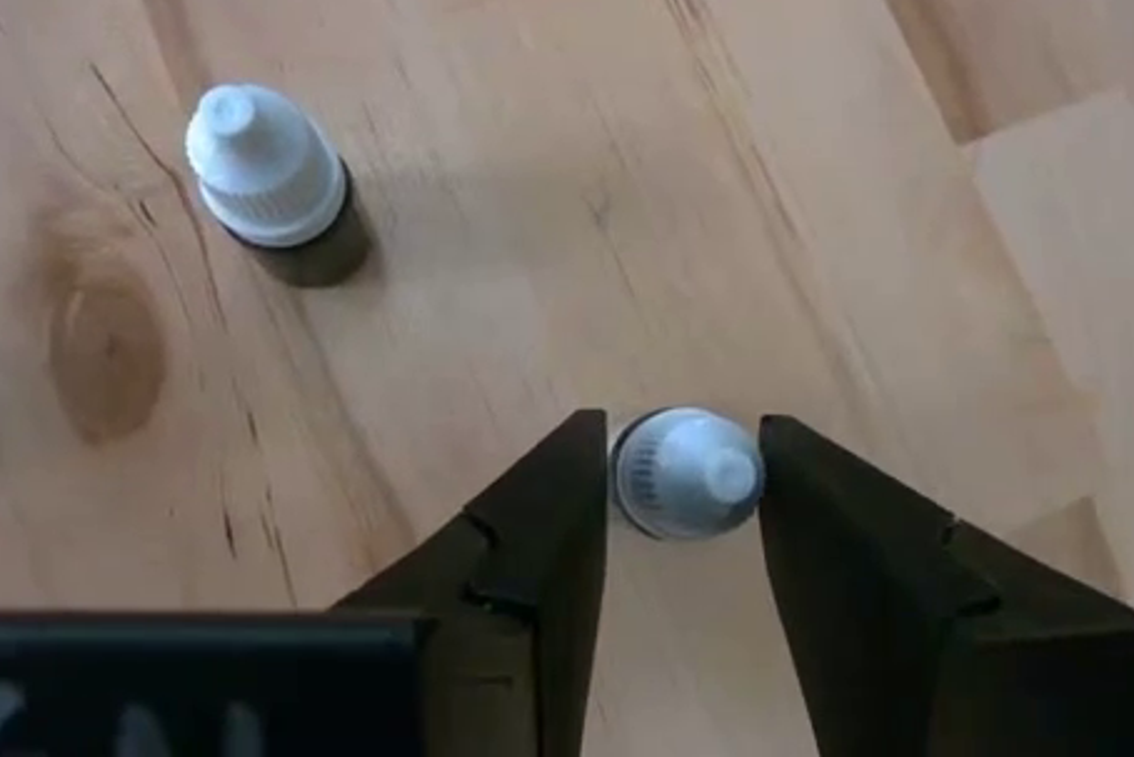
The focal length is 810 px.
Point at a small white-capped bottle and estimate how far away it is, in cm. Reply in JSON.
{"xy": [688, 473], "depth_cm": 9.2}
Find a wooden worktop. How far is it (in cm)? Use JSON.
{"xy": [1017, 233], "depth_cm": 16.1}
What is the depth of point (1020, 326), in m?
0.157
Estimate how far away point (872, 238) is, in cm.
15.5
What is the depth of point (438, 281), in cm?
13.9
